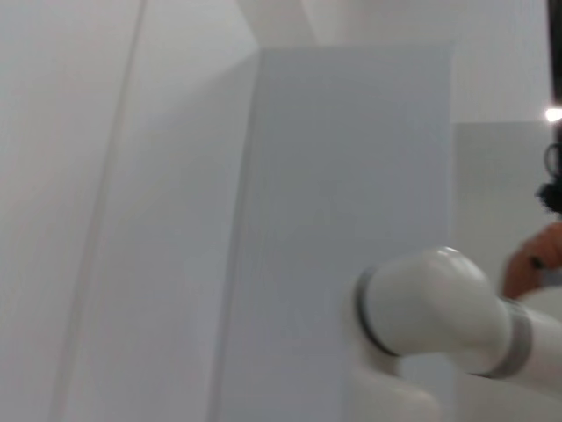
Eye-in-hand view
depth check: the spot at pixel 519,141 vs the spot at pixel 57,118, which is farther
the spot at pixel 519,141
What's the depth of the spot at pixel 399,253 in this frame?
93.3 cm
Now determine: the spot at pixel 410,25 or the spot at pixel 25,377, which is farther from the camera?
the spot at pixel 410,25
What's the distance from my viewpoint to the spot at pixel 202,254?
87.8 cm
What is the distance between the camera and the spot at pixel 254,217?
102.7 cm
